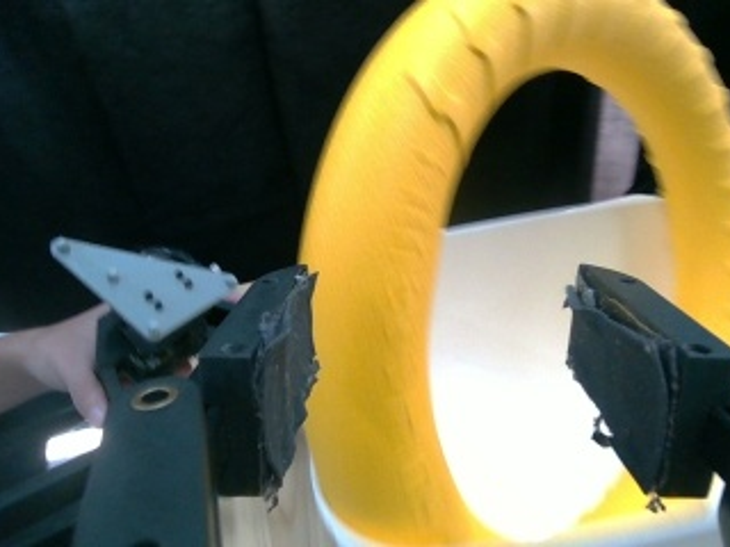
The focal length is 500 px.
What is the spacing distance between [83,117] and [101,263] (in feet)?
3.304

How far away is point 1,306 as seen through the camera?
4.371ft

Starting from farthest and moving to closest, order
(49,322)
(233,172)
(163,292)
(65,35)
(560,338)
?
1. (49,322)
2. (233,172)
3. (65,35)
4. (560,338)
5. (163,292)

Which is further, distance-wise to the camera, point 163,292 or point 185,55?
point 185,55

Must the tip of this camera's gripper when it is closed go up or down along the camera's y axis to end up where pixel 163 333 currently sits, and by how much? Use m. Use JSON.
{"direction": "down", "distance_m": 0.027}

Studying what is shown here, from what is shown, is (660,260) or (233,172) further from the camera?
(233,172)

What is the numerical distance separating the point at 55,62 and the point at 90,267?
3.278 ft

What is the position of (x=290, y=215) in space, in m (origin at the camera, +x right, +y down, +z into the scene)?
(-0.195, -0.155, 1.343)

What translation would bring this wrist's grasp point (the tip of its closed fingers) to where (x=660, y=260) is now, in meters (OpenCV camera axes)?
(0.173, -0.014, 0.193)

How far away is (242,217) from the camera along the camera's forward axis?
1314 millimetres

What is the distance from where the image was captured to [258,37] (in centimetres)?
111.1

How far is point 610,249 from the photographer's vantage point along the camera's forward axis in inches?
11.82

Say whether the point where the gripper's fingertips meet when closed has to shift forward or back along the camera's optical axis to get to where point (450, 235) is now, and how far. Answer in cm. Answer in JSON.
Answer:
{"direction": "forward", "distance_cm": 17.9}

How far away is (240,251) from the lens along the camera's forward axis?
1361 mm

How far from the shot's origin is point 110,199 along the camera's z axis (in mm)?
1212

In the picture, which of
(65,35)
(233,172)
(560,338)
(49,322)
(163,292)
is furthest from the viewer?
(49,322)

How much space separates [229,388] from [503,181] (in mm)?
1453

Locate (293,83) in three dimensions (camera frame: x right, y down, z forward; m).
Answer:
(-0.166, -0.448, 1.179)

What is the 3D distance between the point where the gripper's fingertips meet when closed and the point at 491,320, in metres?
0.223

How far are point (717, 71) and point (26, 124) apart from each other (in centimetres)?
157.5

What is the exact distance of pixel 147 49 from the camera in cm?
106.5

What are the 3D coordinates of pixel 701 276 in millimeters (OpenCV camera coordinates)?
(198, 2, 277)

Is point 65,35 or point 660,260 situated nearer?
point 660,260

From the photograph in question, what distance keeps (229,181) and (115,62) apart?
0.338 metres

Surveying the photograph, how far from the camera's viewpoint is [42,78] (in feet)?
3.451

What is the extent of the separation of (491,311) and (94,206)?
3.809 ft

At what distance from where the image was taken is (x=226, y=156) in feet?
4.009
